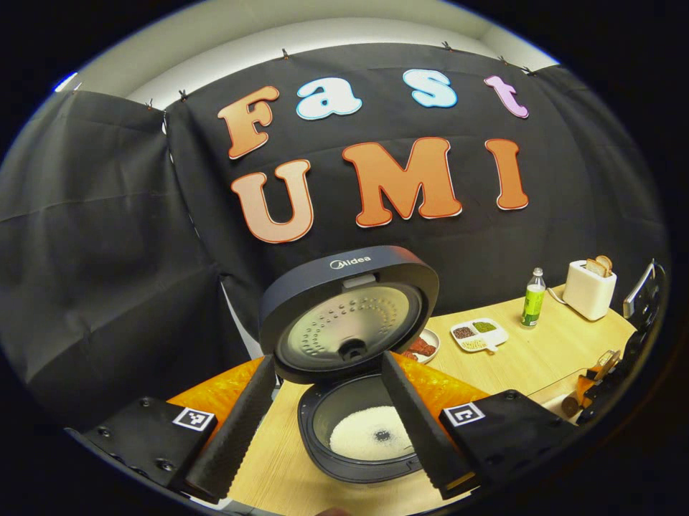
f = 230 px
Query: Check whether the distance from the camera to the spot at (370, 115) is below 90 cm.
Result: Yep.
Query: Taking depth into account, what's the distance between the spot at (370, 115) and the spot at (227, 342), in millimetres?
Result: 1197 mm.
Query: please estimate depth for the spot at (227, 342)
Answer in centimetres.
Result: 87.6 cm.
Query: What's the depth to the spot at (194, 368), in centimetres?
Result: 61.2 cm.
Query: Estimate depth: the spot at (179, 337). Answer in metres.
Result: 0.586 m.
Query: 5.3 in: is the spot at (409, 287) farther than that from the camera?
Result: Yep.
